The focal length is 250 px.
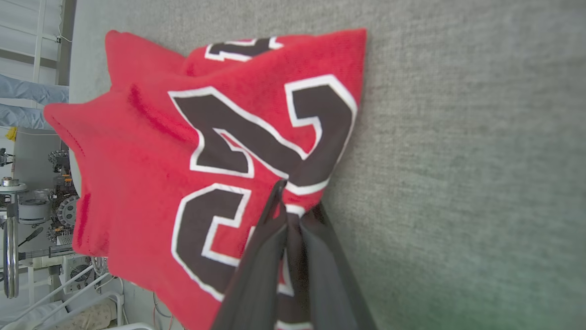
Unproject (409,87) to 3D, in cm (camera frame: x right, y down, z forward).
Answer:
(3.1, -2.1, 6.6)

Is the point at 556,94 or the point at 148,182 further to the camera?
the point at 148,182

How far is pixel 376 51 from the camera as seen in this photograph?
0.071 m

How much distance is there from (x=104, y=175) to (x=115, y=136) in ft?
0.111

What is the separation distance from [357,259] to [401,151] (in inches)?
1.49

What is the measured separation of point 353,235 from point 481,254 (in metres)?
0.034

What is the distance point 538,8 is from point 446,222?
50 mm

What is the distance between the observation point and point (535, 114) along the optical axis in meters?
0.049

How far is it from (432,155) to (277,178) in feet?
0.167

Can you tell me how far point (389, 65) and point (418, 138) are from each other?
0.87 inches

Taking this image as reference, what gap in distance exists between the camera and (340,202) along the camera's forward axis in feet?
0.273

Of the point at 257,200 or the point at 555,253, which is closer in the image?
the point at 555,253

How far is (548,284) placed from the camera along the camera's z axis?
5.1cm

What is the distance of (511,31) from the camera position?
0.167ft

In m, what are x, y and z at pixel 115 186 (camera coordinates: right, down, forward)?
(-0.118, 0.014, 0.157)

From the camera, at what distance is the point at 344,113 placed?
2.87 inches

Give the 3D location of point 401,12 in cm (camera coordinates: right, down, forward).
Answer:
(2.9, -4.1, 6.5)

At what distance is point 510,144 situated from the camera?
2.07 inches

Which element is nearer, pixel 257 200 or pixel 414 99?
pixel 414 99

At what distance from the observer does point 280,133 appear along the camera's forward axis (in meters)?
0.087

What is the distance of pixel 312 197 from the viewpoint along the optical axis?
0.256 ft

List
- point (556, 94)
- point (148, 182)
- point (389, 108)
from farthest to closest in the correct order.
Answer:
point (148, 182) → point (389, 108) → point (556, 94)

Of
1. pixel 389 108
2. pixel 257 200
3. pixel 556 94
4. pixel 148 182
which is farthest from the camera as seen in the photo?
pixel 148 182
